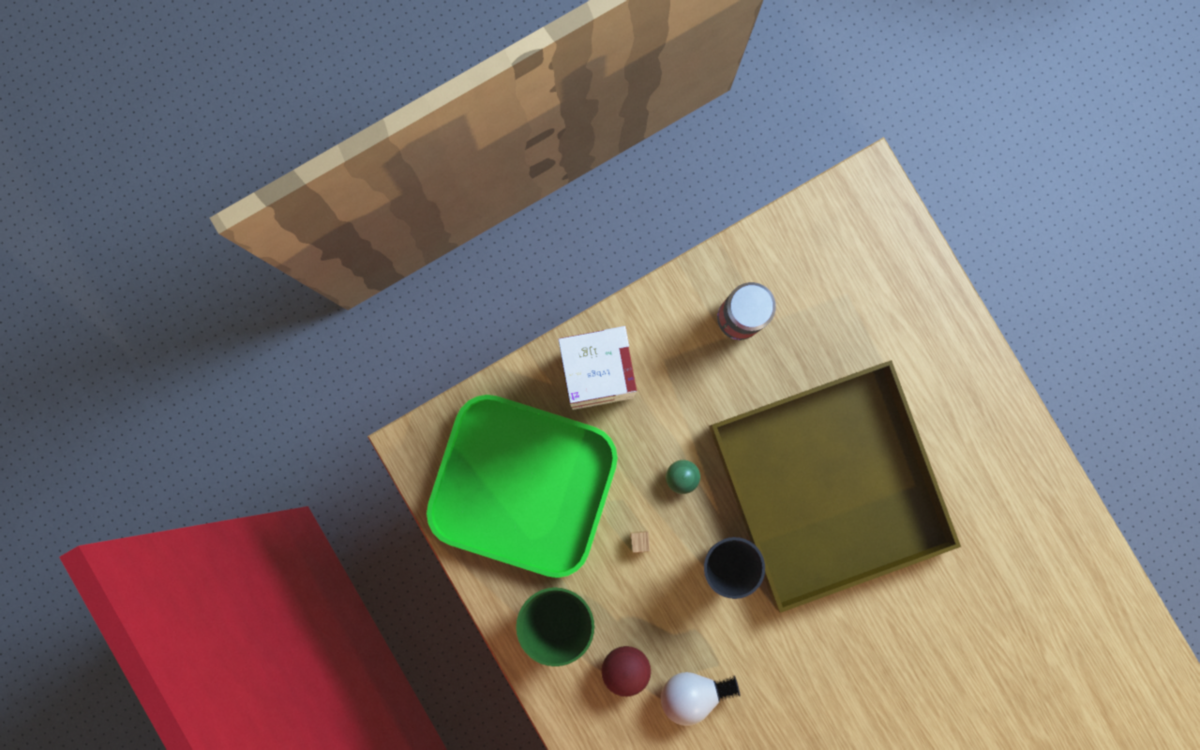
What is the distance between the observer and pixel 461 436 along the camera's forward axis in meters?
1.681

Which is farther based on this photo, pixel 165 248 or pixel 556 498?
pixel 165 248

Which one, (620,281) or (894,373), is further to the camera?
(620,281)

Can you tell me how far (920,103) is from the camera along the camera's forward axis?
7.787 feet

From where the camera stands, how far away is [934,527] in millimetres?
1677

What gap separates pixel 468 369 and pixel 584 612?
0.799 m

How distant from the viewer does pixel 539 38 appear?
1556 millimetres

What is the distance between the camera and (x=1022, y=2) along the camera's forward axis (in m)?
2.384

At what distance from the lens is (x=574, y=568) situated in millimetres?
1648

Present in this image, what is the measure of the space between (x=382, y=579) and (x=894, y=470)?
0.974 metres

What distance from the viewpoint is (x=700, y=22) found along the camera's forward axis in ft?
6.003

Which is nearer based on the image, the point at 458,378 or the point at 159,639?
the point at 159,639

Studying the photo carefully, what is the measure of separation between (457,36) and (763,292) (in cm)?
102.9

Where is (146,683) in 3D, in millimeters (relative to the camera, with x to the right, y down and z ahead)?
(-405, 276, 1287)

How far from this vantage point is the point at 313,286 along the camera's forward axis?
204.0cm

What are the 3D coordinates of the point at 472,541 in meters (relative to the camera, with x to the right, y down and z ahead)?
(-0.149, 0.193, 1.674)

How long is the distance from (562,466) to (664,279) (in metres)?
0.249
